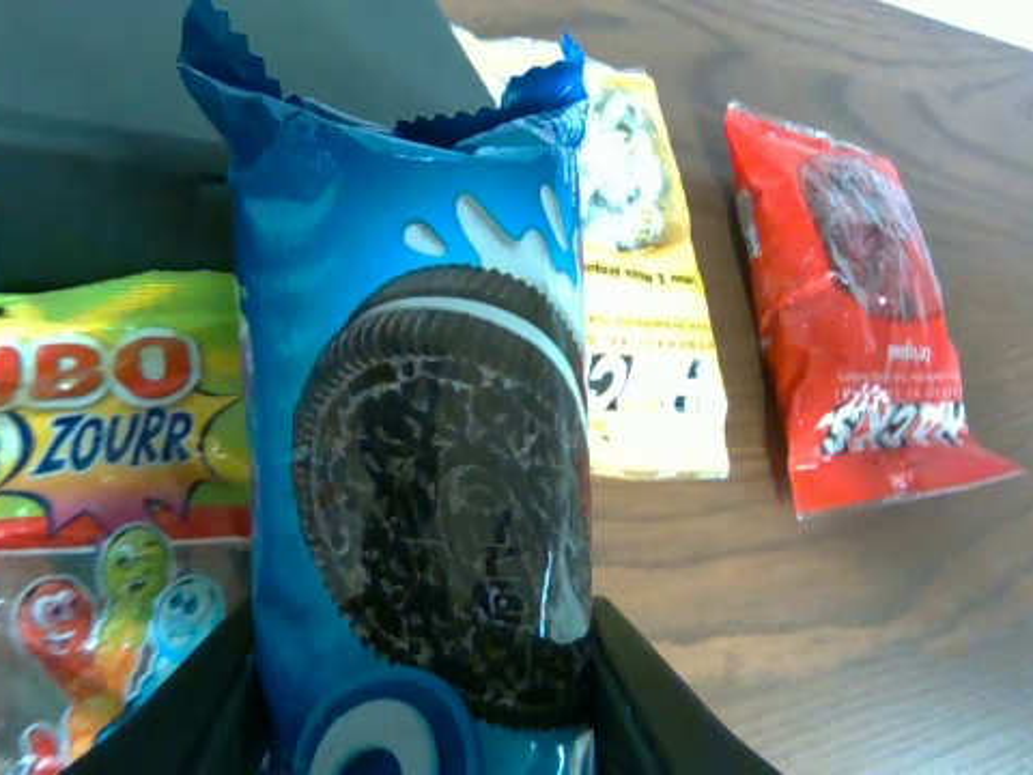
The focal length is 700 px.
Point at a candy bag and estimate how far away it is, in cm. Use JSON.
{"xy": [844, 287], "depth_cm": 27.7}
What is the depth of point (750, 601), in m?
0.258
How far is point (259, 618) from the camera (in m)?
0.072
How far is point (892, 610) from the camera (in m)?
0.284
